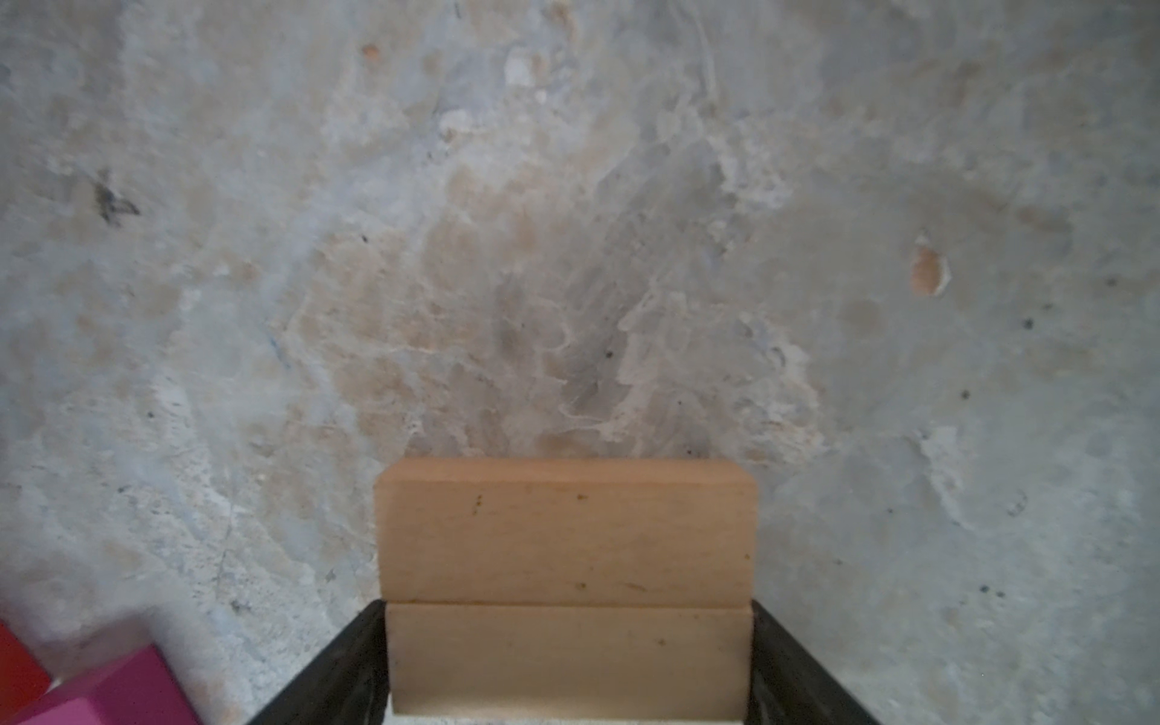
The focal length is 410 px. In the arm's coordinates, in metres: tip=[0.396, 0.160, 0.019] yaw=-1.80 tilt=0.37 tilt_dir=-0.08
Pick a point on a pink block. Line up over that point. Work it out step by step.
Pink block: at (130, 693)
Going straight down, the gripper lands at: (555, 623)
Gap right in the picture: about -0.098 m
Gap up in the picture: about -0.015 m
Picture right, in the arm's axes = (cos(yaw), sin(yaw)) = (cos(-1.80), sin(-1.80)) = (-0.227, -0.974)
Picture up, in the arm's axes = (-sin(yaw), cos(yaw)) = (0.974, -0.227)
Move = gap right * picture right + gap up * picture up = -0.098 * (-0.227, -0.974) + (-0.015) * (0.974, -0.227) = (0.008, 0.099) m
New position = tip + move = (0.396, 0.160) + (0.008, 0.099) = (0.404, 0.259) m
Length of the move = sqrt(0.008^2 + 0.099^2) = 0.099 m
Lined up already (within 0.02 m)? 0.099 >= 0.02, so no
